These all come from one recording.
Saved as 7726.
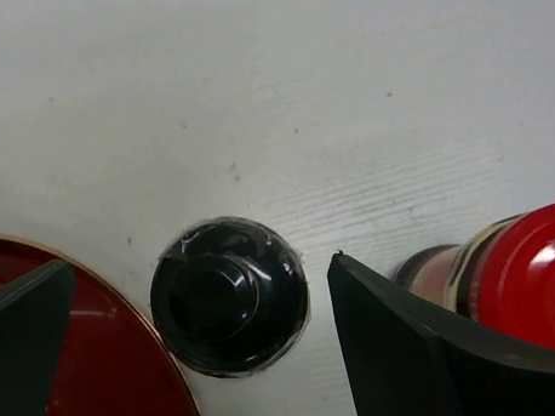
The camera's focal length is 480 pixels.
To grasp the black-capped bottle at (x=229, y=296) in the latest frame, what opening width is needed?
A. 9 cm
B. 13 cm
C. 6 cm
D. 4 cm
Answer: C
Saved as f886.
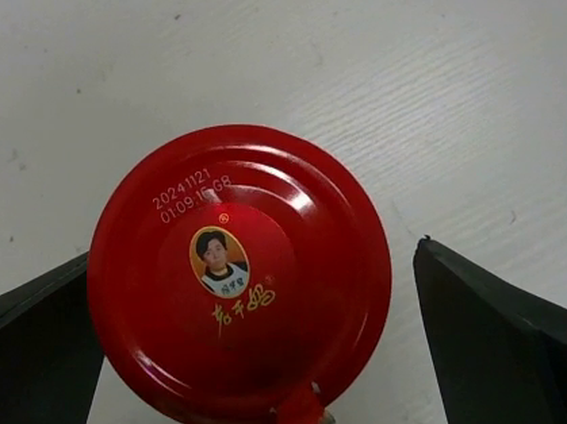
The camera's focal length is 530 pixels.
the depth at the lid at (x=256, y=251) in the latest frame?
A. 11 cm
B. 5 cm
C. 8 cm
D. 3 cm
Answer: A
